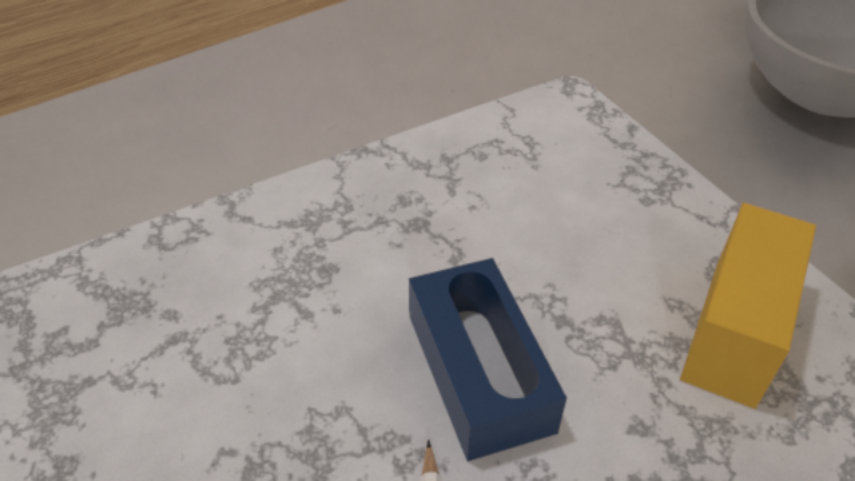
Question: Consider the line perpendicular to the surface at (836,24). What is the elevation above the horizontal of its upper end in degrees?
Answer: 39°

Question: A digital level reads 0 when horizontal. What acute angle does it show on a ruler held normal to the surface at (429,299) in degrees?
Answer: 90°

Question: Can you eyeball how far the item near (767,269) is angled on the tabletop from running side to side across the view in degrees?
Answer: 63°

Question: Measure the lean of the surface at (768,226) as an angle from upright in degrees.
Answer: 90°

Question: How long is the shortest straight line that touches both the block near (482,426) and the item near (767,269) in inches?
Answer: 2.5 inches

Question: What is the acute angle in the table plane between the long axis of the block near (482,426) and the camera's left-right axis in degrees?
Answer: 72°

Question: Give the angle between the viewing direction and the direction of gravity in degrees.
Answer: 44°

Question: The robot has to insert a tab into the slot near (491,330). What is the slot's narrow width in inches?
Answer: 0.8 inches

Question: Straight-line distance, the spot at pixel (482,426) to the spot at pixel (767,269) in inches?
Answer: 5.8 inches

